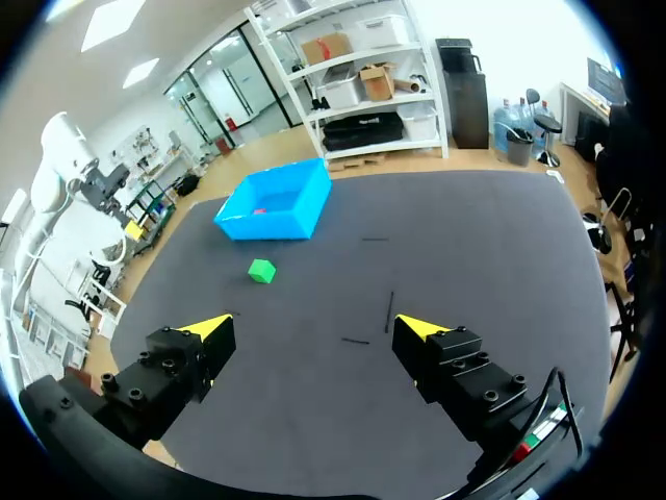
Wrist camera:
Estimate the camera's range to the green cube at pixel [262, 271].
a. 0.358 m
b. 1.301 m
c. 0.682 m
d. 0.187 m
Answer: a
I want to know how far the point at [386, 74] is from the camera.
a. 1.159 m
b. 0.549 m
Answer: a
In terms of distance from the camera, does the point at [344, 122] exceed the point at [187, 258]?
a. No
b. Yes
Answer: b
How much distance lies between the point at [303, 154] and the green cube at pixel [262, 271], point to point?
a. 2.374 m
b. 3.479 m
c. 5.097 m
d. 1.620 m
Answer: a
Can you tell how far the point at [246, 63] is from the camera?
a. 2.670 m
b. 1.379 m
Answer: a
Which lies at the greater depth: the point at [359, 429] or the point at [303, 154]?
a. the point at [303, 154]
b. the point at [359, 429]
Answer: a
